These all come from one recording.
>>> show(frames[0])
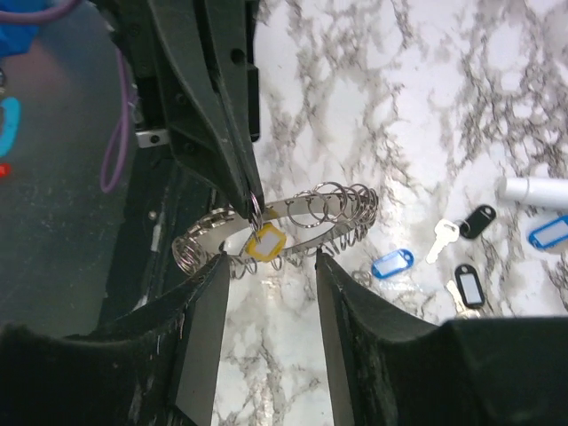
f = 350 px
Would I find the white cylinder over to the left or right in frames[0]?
Right.

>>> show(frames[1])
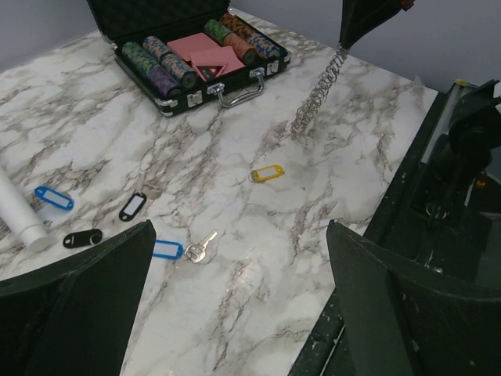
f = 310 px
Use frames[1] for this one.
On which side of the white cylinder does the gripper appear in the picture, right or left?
Right.

